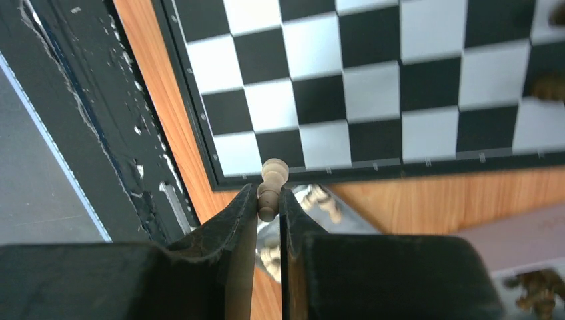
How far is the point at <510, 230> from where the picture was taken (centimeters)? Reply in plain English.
From where the picture was taken, the point at <510, 230> is about 22.8 cm away.

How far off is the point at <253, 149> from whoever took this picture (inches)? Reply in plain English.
The point at <253, 149> has a depth from the camera of 9.0 in.

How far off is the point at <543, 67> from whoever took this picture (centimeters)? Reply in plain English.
The point at <543, 67> sits 17.0 cm from the camera.

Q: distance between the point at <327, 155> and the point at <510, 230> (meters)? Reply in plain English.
The Euclidean distance from the point at <327, 155> to the point at <510, 230> measures 0.161 m.

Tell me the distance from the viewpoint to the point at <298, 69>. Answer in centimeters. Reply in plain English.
In this image, the depth of the point at <298, 69> is roughly 19.6 cm.

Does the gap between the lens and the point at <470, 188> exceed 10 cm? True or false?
True.

